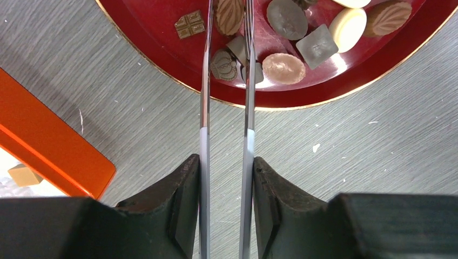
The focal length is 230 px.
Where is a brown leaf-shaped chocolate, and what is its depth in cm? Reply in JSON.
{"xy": [229, 10], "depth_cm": 17.5}
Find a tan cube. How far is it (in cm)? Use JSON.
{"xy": [26, 178], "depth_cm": 22.4}
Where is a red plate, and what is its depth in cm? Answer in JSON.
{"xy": [145, 18], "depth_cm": 18.7}
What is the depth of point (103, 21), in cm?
18.9
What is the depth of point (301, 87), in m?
0.218
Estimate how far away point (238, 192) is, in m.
0.275
